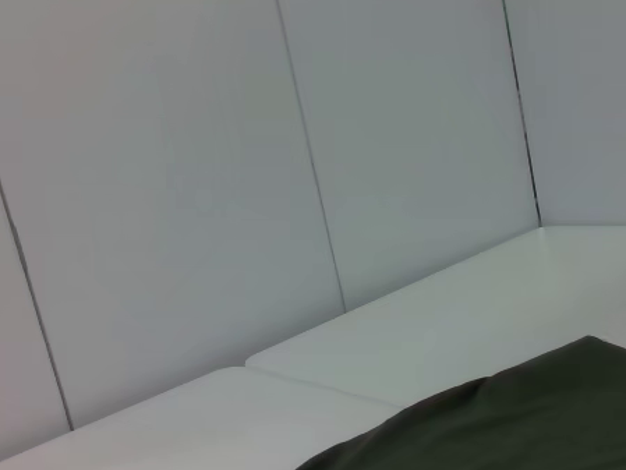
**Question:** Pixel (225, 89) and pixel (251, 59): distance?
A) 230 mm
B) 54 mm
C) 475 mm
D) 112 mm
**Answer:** B) 54 mm

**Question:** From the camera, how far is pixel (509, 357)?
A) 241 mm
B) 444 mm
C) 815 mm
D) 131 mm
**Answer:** C) 815 mm

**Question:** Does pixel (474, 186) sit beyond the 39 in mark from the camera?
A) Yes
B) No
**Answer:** A) Yes

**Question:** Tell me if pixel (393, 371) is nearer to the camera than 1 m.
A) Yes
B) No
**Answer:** A) Yes

